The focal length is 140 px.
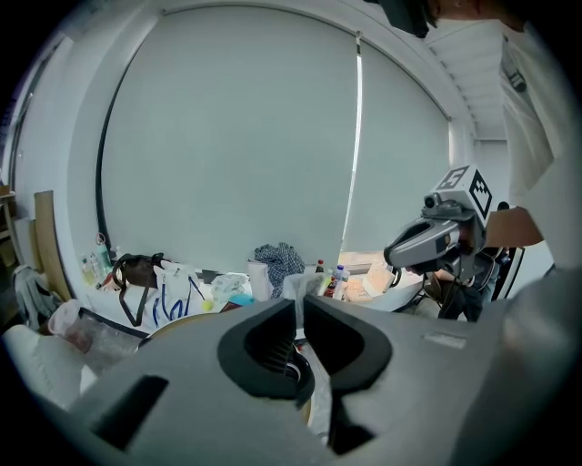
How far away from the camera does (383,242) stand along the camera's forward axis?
1003mm

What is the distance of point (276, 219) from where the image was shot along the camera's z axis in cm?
74.4

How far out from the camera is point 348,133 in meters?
0.719

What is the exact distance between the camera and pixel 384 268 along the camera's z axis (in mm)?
976

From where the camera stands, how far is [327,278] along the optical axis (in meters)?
0.757

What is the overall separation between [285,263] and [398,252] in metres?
0.516

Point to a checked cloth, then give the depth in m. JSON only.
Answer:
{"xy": [277, 258], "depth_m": 0.665}

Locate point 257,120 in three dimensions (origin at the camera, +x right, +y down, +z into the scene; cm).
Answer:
(-18.8, -57.5, 59.2)

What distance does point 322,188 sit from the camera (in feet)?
2.506

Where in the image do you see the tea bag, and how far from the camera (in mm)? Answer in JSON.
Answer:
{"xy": [304, 288], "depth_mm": 108}

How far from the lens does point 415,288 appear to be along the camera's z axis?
41.48 inches

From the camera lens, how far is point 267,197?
2.321 feet

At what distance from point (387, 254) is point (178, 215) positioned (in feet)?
2.904

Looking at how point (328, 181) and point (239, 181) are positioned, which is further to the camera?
point (328, 181)

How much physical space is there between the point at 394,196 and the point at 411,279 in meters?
0.863

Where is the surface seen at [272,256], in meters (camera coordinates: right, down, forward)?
(-0.108, 0.128, 0.678)

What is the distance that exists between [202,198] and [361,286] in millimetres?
1141

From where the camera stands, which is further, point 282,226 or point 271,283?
point 282,226

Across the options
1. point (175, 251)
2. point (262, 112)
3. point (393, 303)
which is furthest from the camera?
point (393, 303)
